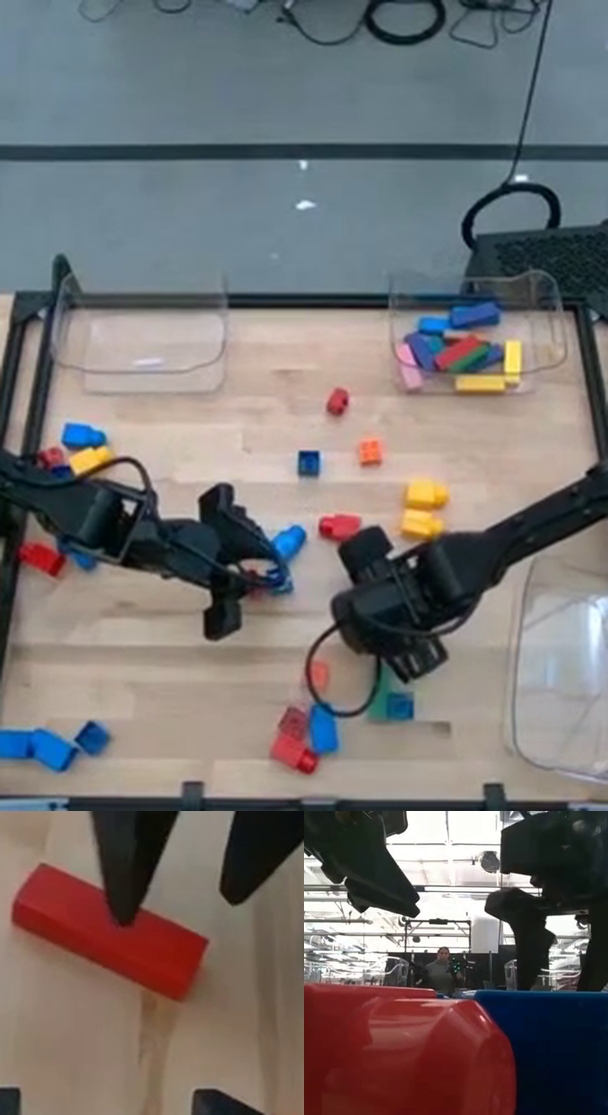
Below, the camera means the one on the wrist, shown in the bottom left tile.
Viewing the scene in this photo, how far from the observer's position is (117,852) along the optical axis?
21.6cm

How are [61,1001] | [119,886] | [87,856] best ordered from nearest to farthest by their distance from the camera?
[119,886]
[61,1001]
[87,856]

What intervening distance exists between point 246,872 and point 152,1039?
0.07 metres

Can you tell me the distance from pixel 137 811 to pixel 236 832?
2.94 inches

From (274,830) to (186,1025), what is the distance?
0.08 meters

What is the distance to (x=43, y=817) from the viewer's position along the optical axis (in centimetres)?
30.0

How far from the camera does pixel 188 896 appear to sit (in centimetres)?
29.7

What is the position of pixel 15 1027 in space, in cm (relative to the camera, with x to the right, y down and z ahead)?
(-5.1, 2.4, 23.8)

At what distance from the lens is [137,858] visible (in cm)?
21.0

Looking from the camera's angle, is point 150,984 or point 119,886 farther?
point 150,984

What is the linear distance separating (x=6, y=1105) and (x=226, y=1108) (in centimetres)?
3.2

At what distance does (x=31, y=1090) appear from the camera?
0.23 meters

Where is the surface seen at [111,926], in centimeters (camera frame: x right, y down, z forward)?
(-1.7, -1.4, 25.8)

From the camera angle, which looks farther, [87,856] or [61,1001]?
[87,856]

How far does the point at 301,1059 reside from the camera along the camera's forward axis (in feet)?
0.87

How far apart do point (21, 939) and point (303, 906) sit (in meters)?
0.13

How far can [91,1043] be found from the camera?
243 mm

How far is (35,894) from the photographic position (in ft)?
0.84

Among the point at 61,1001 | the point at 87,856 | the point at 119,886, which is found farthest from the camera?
the point at 87,856

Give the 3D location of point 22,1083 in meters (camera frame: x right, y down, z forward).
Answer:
(-0.046, 0.043, 0.227)

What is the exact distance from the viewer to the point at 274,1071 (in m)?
0.26

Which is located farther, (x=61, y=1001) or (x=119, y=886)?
(x=61, y=1001)

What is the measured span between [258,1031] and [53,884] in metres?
0.10
